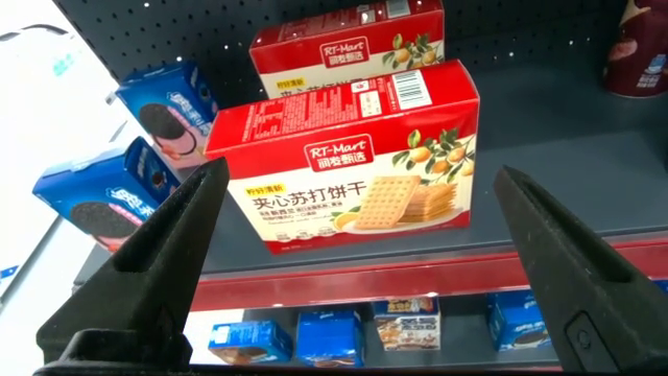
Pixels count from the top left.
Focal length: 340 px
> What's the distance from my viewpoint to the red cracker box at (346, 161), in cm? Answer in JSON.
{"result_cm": 25.9}
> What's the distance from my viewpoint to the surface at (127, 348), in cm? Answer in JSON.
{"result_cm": 6.6}
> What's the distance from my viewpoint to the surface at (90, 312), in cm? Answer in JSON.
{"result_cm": 6.9}
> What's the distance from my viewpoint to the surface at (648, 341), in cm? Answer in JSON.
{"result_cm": 6.3}
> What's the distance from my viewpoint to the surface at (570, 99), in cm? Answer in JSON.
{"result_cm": 42.0}
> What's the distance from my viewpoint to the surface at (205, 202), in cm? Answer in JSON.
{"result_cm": 10.7}
